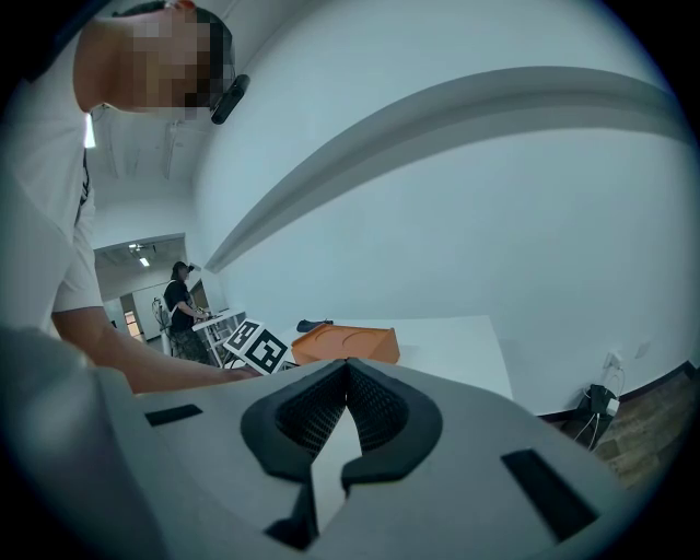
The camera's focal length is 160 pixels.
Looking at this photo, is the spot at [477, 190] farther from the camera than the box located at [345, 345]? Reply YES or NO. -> YES.
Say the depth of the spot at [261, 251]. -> Roughly 48.5 in.
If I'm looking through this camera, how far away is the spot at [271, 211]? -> Roughly 41.3 in.
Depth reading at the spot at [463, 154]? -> Roughly 17.5 in.
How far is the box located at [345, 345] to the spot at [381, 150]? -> Roughly 29.6 in.
